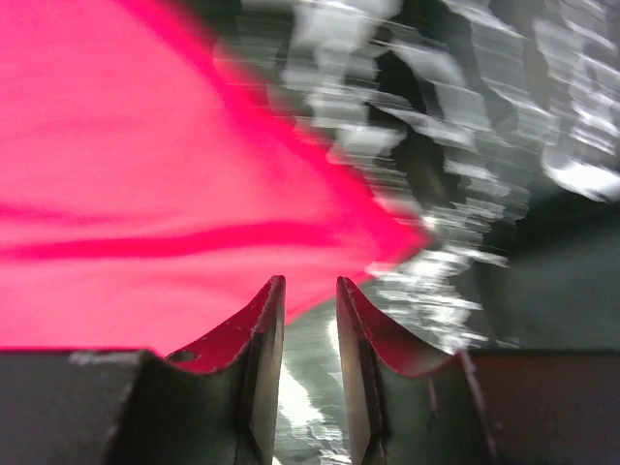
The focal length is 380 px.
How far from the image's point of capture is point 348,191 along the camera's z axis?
0.621 ft

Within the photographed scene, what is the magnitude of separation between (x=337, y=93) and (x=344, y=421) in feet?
0.79

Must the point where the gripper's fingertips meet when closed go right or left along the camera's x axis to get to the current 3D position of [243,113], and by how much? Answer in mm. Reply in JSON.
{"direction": "left", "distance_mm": 31}

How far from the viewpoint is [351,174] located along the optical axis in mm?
185

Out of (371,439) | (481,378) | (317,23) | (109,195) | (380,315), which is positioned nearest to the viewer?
(481,378)

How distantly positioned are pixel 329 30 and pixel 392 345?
0.426 feet

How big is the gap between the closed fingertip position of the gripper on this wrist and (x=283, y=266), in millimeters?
72

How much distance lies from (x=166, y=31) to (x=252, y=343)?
146 millimetres

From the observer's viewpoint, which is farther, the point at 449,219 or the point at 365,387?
the point at 449,219

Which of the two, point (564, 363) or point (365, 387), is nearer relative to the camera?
point (564, 363)

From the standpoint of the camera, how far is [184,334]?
0.26 meters

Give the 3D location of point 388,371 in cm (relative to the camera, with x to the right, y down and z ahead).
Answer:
(1.2, 2.1, 6.0)

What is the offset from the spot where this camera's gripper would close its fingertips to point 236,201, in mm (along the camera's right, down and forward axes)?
(-39, -38, 51)

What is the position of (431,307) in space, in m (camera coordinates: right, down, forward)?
(0.068, 0.041, 0.220)

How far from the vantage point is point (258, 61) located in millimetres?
164

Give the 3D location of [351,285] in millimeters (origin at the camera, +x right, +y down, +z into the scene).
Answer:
(13, 17, 135)

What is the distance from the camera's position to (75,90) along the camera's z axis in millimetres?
181

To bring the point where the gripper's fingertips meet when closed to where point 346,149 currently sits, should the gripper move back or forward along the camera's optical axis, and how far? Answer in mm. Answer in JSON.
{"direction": "forward", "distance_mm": 30}

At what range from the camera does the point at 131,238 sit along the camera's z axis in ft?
0.73

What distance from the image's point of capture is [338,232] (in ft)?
0.66

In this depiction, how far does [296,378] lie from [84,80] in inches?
8.67

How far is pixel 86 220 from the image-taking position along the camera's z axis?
22.0 centimetres

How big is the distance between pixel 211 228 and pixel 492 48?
0.521 feet

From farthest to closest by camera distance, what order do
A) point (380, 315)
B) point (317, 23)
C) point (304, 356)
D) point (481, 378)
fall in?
point (304, 356) > point (317, 23) > point (380, 315) > point (481, 378)

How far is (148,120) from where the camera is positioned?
184 millimetres

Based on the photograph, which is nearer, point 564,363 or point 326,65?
point 564,363

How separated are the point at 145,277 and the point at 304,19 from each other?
175mm
